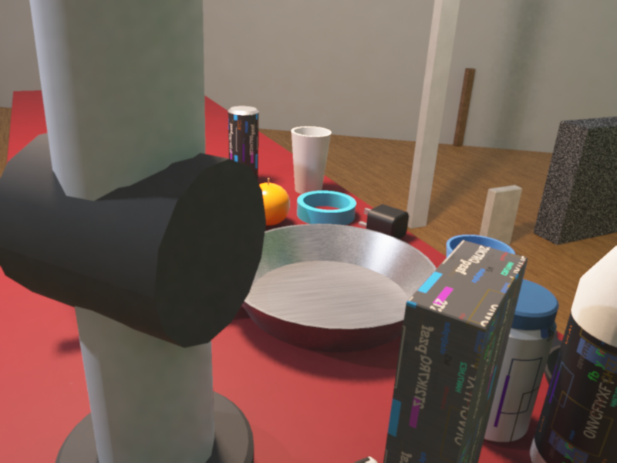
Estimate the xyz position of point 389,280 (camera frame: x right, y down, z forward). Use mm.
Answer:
(100, 61, 663)

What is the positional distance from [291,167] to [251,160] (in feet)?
0.490

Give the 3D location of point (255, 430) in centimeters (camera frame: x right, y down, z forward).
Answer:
(-4.3, 16.2, 43.4)

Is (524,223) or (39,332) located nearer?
(39,332)

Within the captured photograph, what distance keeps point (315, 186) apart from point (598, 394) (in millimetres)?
634

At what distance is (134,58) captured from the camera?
9.22 inches

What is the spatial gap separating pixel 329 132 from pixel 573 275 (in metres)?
1.547

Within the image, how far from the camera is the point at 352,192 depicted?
2.791 m

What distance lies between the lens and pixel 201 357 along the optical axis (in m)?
0.325

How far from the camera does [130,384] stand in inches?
11.85

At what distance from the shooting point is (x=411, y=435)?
0.303m

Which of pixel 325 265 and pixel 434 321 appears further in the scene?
pixel 325 265

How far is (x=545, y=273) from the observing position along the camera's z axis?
206.3 cm

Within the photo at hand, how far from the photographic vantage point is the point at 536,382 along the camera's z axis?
0.409 meters

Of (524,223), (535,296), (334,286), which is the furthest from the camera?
(524,223)

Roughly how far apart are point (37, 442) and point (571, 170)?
7.313 ft

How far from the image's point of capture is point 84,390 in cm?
46.6
